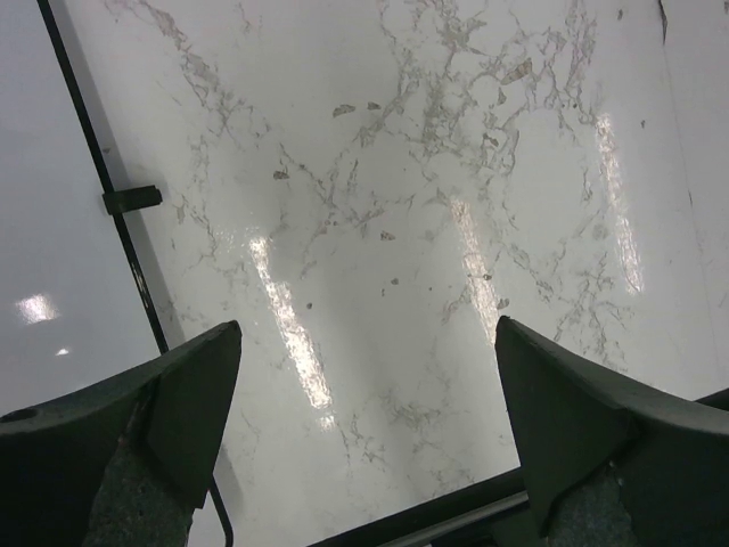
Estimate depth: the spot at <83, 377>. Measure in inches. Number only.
11.9
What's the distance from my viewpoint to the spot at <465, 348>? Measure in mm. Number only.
344
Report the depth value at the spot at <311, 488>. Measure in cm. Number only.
34.8
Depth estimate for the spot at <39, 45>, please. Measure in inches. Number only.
10.1
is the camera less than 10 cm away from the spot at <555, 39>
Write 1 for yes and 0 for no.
0
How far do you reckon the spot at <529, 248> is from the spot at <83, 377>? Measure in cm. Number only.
33.1
